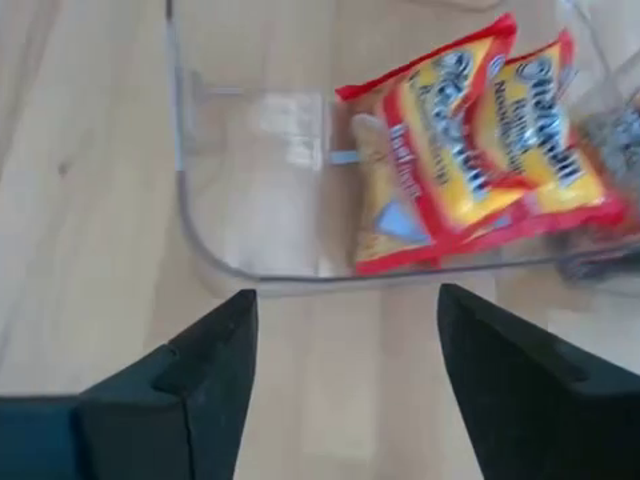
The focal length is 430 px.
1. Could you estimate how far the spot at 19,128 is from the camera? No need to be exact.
243mm
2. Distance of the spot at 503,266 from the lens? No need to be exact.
327mm
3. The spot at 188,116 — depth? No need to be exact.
280mm
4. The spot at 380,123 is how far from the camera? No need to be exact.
252mm
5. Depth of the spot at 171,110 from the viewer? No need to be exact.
278mm
